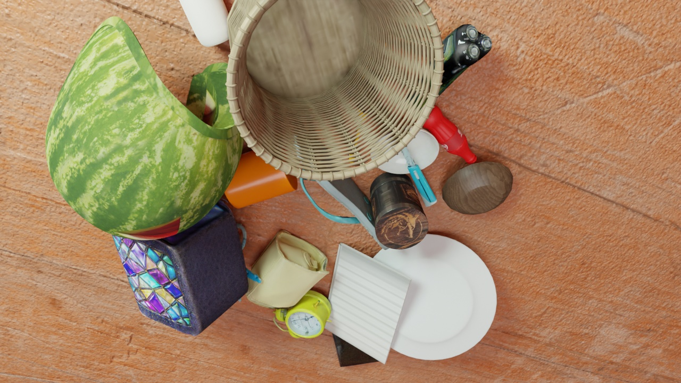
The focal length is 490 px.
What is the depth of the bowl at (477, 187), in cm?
79.5
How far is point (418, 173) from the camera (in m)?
0.759
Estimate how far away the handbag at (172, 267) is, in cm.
76.7
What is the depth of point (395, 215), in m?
0.741
